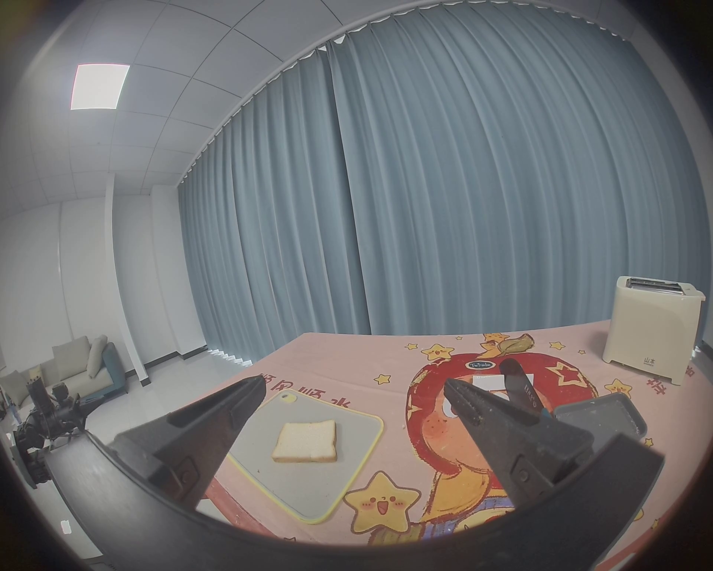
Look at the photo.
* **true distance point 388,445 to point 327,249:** 111cm
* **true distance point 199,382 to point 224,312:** 92cm
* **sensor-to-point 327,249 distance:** 121cm
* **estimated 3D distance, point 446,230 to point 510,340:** 65cm
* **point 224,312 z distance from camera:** 207cm
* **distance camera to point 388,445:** 23cm
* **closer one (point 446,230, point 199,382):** point 446,230
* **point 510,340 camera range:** 41cm
